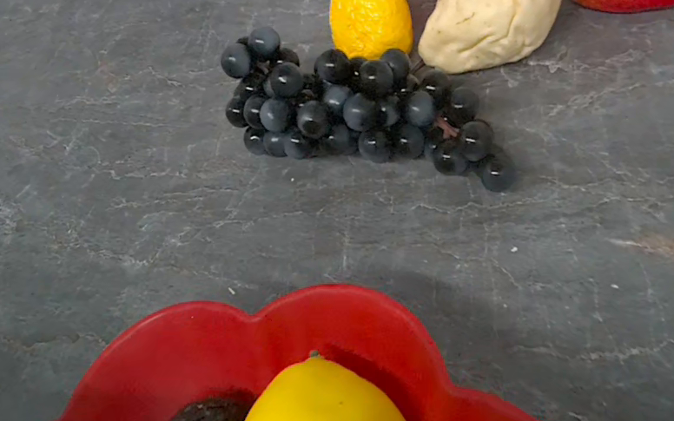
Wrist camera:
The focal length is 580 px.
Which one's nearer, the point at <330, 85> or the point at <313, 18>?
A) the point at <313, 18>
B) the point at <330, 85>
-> B
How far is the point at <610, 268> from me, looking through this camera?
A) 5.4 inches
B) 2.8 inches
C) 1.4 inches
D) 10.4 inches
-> D
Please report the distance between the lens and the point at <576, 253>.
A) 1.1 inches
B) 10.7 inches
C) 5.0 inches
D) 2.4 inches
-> B
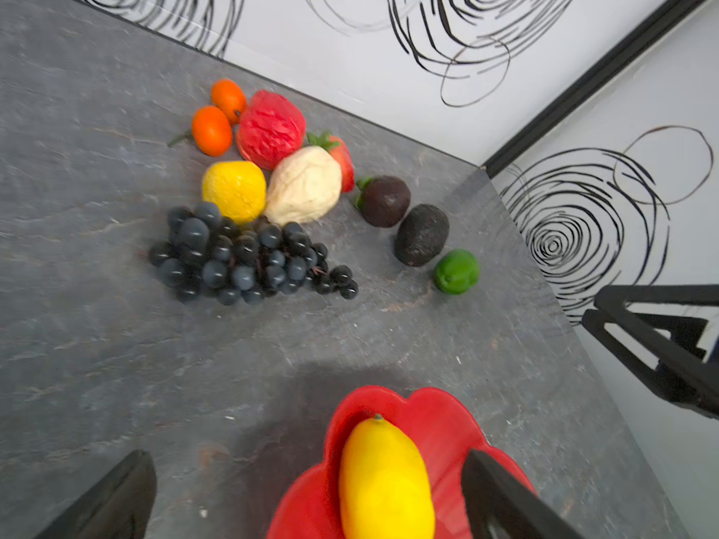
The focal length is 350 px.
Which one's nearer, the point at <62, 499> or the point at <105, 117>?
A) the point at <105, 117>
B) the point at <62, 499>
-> B
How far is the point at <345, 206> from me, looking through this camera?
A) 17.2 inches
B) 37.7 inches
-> A
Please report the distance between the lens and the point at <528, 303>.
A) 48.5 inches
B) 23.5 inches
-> B
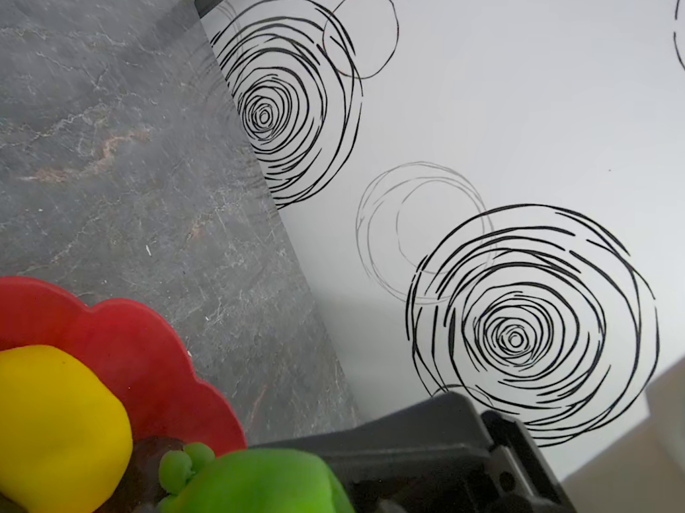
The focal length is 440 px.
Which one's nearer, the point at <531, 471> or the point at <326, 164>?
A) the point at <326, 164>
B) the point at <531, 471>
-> B
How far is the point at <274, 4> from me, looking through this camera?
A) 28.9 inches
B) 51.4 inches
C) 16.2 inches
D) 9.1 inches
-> A
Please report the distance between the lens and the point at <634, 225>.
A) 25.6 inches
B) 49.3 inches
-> A
